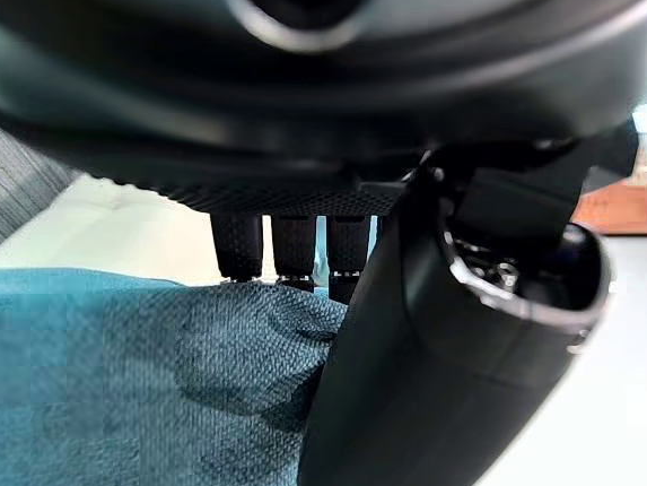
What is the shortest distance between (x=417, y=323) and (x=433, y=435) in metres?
0.028

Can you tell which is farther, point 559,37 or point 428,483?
point 428,483

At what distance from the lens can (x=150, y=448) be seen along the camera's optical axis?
0.337 ft

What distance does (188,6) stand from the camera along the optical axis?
48 mm

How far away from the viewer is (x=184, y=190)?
3.08 inches

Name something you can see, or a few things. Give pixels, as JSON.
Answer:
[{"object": "fabric", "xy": [129, 388]}]

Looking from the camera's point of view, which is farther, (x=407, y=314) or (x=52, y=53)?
(x=407, y=314)

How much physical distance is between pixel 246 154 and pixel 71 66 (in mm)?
27

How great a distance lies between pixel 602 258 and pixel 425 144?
0.038 m

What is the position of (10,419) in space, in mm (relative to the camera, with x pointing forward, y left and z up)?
(107, 97, -55)

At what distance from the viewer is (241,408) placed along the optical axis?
0.100 m

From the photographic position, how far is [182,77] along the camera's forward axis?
0.055 m

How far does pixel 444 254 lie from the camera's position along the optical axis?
65 millimetres

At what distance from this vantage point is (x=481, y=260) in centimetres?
6.6

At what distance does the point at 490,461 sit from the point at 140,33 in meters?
0.109

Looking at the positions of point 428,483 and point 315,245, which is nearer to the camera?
point 428,483

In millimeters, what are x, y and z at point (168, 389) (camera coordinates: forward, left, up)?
(106, 47, -45)

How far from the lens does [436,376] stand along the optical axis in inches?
2.74
